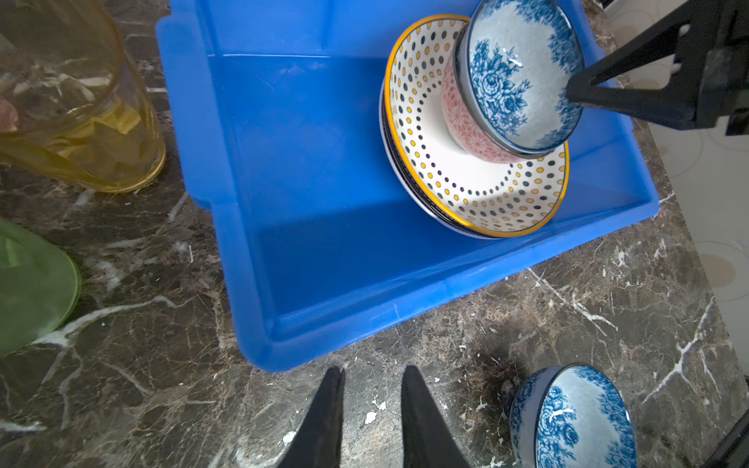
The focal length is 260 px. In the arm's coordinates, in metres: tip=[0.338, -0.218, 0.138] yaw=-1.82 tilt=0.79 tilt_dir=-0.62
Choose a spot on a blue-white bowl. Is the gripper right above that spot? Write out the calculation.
Blue-white bowl: pixel (570, 424)
Spot straight below the gripper: (313, 343)
Error right in the image ≈ 0.257 m
Error up in the image ≈ -0.082 m
Image right, in the arm's axes = (cos(yaw), sin(yaw)) = (cos(-1.82), sin(-1.82)) = (-0.247, -0.969)
Image up, in the arm's axes = (-sin(yaw), cos(yaw)) = (0.969, -0.247)
Move = error right * image right + error up * image up = 0.257 * (-0.247, -0.969) + (-0.082) * (0.969, -0.247) = (-0.143, -0.229) m
Target = tip + move = (0.338, -0.218) + (-0.143, -0.229) = (0.195, -0.447) m
Distance to move = sqrt((-0.143)^2 + (-0.229)^2) = 0.270 m
Lined up (within 0.02 m)? 0.270 >= 0.02, so no
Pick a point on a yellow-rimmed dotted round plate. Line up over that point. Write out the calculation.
Yellow-rimmed dotted round plate: pixel (500, 200)
Spot straight below the gripper: (313, 343)
Error right in the image ≈ 0.171 m
Error up in the image ≈ 0.121 m
Image right, in the arm's axes = (cos(yaw), sin(yaw)) = (cos(-1.82), sin(-1.82)) = (-0.247, -0.969)
Image up, in the arm's axes = (-sin(yaw), cos(yaw)) = (0.969, -0.247)
Move = error right * image right + error up * image up = 0.171 * (-0.247, -0.969) + 0.121 * (0.969, -0.247) = (0.075, -0.196) m
Target = tip + move = (0.338, -0.218) + (0.075, -0.196) = (0.413, -0.414) m
Distance to move = sqrt(0.075^2 + (-0.196)^2) = 0.210 m
Already lined up (within 0.02 m)? 0.210 >= 0.02, so no
